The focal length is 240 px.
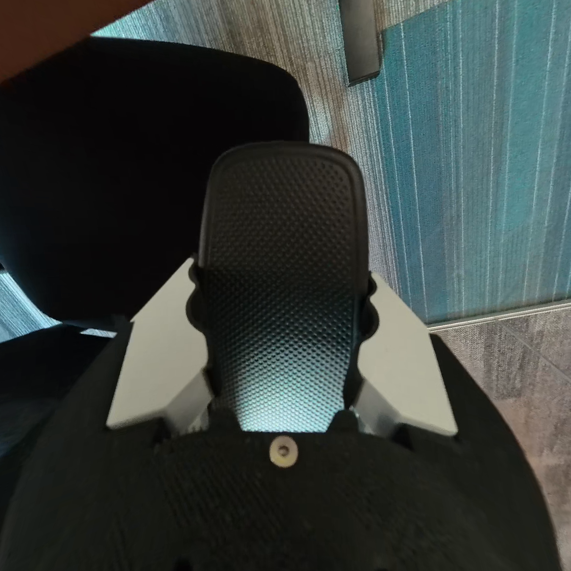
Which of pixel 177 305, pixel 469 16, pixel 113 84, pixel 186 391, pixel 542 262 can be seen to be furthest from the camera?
pixel 542 262

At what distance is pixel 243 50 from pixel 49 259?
672 millimetres

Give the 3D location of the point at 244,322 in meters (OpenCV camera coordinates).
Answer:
(-0.020, 0.018, 0.120)

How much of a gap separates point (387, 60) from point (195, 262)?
797 mm

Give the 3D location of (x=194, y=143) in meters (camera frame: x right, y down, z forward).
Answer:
(-0.118, -0.183, 0.310)

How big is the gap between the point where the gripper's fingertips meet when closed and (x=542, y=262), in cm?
104.4

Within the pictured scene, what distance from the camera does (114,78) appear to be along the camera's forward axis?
0.951ft

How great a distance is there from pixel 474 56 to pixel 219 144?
71.8cm

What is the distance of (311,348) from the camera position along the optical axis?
0.383ft

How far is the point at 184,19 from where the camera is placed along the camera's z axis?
0.609 metres

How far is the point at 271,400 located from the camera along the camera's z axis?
0.412ft

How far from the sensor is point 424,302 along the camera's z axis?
879mm

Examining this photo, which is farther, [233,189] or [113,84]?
[113,84]

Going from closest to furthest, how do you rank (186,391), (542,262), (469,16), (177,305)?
(186,391) < (177,305) < (469,16) < (542,262)

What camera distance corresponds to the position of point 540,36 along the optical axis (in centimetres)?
56.0

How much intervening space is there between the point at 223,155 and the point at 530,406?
5.093 ft

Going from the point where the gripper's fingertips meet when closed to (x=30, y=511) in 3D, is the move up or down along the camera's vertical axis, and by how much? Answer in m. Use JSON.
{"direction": "down", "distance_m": 0.056}

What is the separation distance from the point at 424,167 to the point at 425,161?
1.4cm

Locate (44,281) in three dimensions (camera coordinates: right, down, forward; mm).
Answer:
(-410, -7, 408)

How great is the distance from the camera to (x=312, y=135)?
69.1 centimetres

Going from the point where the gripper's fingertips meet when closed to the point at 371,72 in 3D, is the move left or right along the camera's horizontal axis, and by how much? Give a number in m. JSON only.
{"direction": "right", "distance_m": 0.215}

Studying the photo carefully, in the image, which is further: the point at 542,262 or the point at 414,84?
the point at 542,262

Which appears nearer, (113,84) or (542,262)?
(113,84)

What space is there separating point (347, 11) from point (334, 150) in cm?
74.6

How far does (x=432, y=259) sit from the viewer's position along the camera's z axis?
0.809m

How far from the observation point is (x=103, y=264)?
1.253ft

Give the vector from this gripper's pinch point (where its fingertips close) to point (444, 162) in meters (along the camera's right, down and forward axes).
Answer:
(0.456, -0.339, 0.534)
